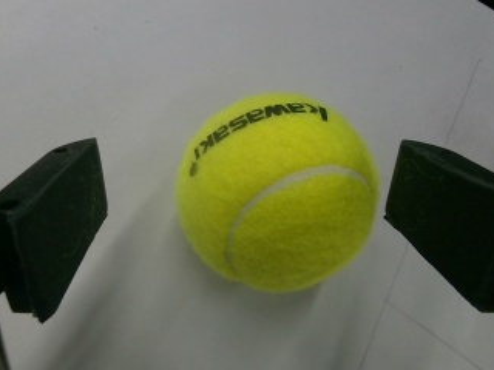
1. Camera-to-tennis ball at pixel (277, 188) range? Give it in m. Number only.
0.087
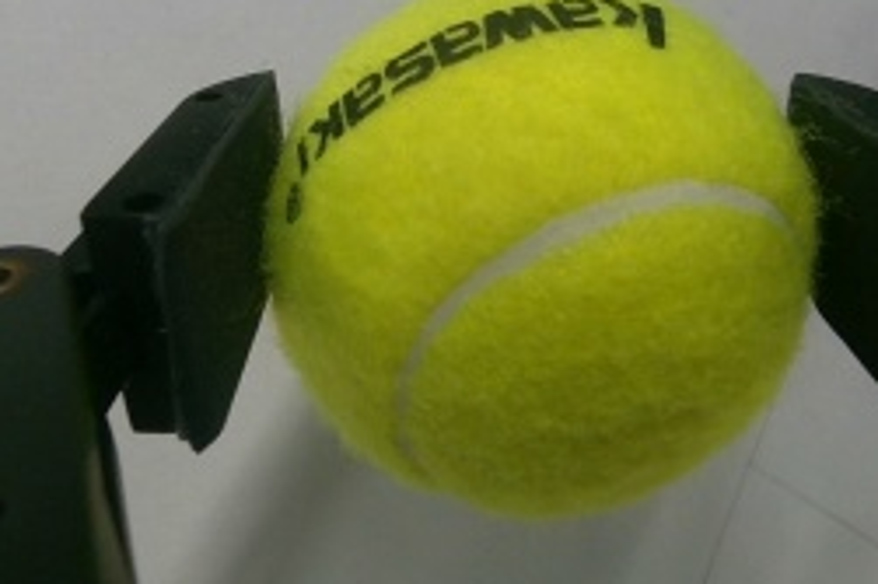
2. Camera-to-tennis ball at pixel (540, 218) range? Give it in m. Number only.
0.077
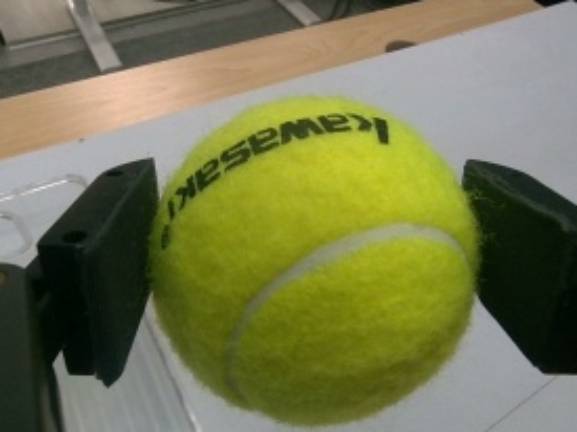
3. Camera-to-tennis ball at pixel (313, 240) range? Give it in m. Number only.
0.077
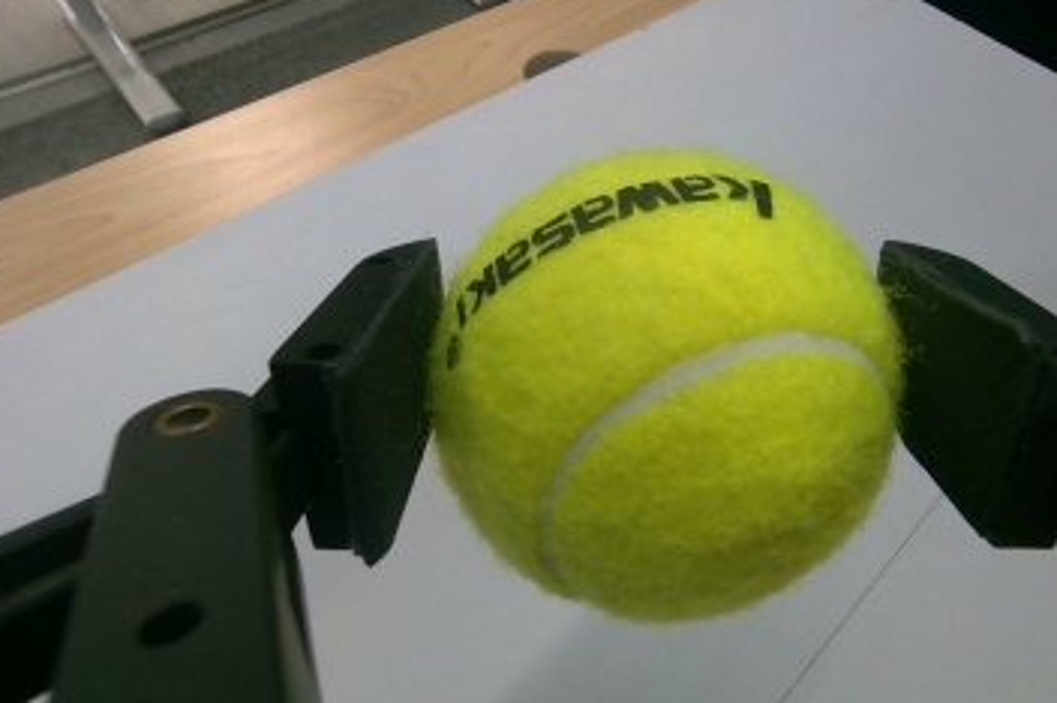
4. Camera-to-tennis ball at pixel (665, 353) range? Give it in m. Number only.
0.077
